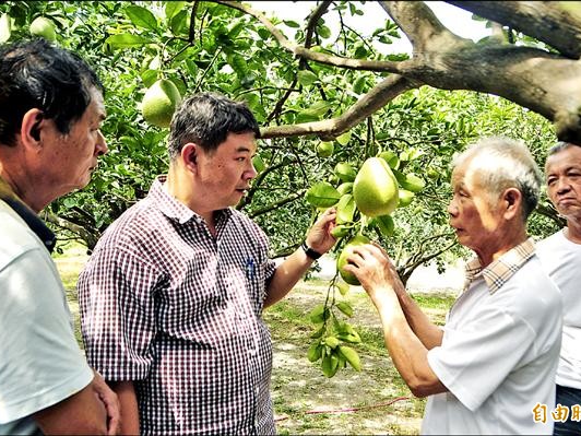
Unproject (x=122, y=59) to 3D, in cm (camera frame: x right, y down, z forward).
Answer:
(-134, -127, 469)

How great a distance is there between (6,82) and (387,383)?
6.48 metres

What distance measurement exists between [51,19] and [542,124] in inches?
292

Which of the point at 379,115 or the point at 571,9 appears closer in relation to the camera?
the point at 571,9

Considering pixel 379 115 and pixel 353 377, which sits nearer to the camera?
pixel 379 115

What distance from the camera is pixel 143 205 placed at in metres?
1.80

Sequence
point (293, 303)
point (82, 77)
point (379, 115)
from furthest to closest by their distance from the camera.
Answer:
point (293, 303)
point (379, 115)
point (82, 77)

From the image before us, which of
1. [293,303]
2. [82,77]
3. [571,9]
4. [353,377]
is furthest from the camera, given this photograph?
[293,303]

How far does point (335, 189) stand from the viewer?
1957 millimetres

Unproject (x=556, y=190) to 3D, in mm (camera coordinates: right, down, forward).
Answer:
(1129, -116, 2450)

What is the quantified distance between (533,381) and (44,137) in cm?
136

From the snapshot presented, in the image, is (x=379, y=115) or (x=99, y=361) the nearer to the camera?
(x=99, y=361)

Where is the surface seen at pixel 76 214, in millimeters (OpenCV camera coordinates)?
(-2500, -38, 6865)

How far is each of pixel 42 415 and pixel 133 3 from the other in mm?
1465

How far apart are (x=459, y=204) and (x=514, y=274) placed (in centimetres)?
25

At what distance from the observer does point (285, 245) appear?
10152mm

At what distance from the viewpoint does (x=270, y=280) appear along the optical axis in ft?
7.18

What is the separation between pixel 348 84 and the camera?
251cm

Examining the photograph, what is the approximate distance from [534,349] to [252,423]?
85 cm

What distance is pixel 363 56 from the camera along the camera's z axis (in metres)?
2.39

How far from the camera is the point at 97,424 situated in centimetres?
119

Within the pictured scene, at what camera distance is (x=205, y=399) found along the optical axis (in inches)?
65.6

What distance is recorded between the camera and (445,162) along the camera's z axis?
195 inches
